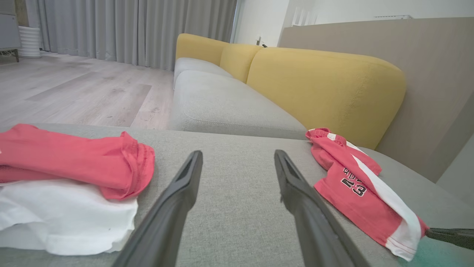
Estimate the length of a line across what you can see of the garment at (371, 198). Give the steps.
Actual size ≈ 24.9 cm
Edges: (311, 147), (419, 239)
Size in the image = √((419 - 311)² + (239 - 147)²) = 142 px
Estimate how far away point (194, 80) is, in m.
1.06
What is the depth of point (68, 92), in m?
1.40
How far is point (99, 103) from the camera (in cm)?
134.8
